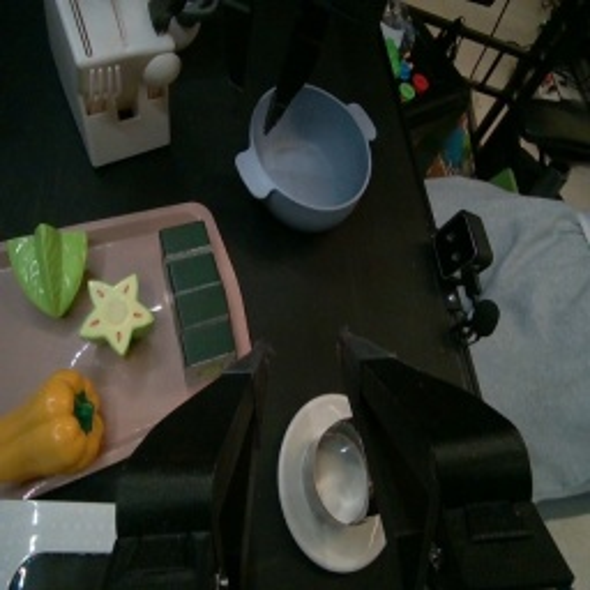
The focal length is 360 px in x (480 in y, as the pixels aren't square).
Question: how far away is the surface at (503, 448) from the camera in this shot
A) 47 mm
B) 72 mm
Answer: B

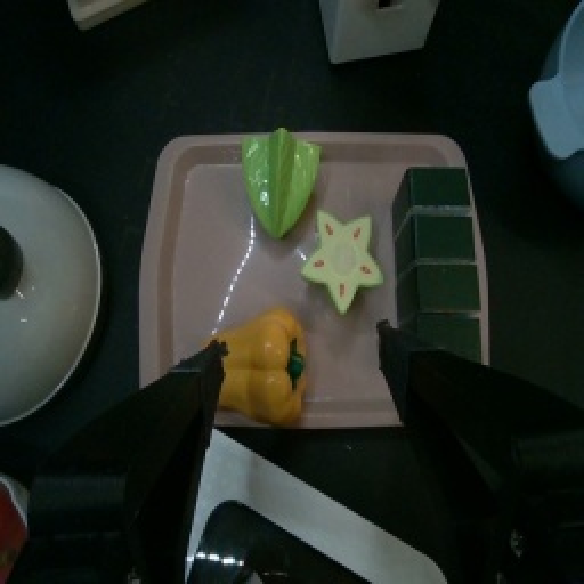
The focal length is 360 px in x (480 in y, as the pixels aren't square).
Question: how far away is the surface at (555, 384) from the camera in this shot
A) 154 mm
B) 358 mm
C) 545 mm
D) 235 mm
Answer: D

